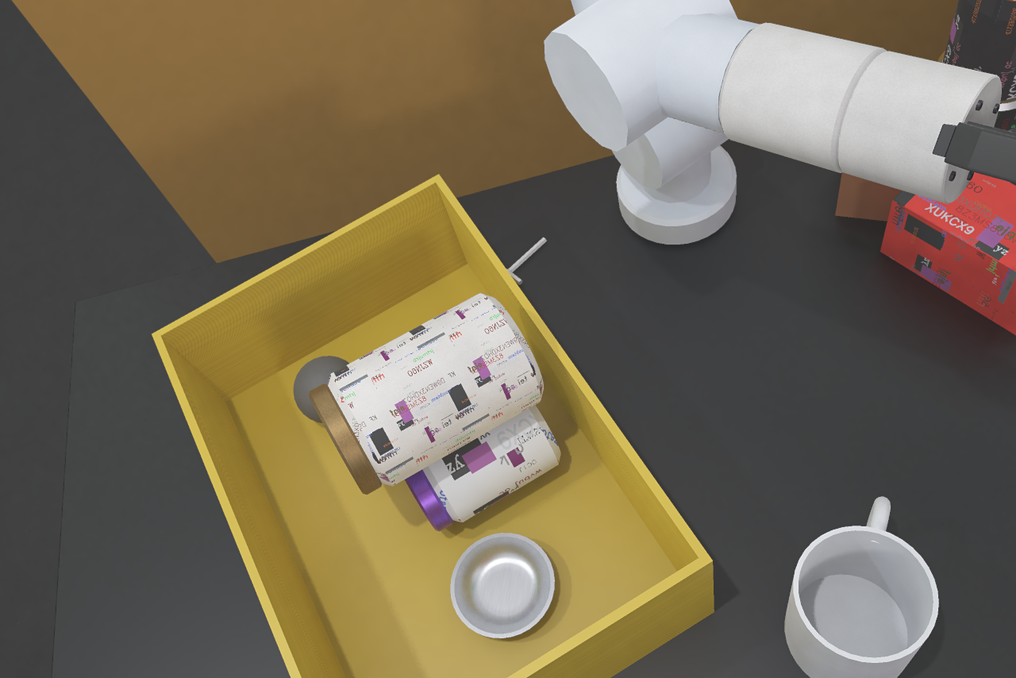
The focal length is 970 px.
The z-distance from the camera to the mug near 860,602 is 67.6 cm.
A straight line from the jar near 485,469 to the bowl near 502,585 would be 9.1 cm long.
The depth of the hex key near 524,260 is 87.7 cm.
Seen from the camera, the point at 867,43 lies at a depth of 129.2 cm.
The depth of the point at 900,20 is 126.8 cm.
